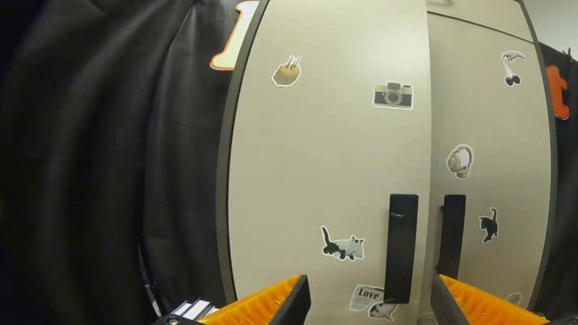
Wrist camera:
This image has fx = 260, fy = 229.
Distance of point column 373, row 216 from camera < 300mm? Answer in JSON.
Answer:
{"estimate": true}
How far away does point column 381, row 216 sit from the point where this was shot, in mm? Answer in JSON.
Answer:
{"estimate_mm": 211}
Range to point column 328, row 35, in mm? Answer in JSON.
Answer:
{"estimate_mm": 251}
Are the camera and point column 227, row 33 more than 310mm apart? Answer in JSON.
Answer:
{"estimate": true}
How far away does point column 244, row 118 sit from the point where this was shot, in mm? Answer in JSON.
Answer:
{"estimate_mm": 270}
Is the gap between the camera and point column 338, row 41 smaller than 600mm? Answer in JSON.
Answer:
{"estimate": true}
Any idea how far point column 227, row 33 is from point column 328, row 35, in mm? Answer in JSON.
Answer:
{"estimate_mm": 554}
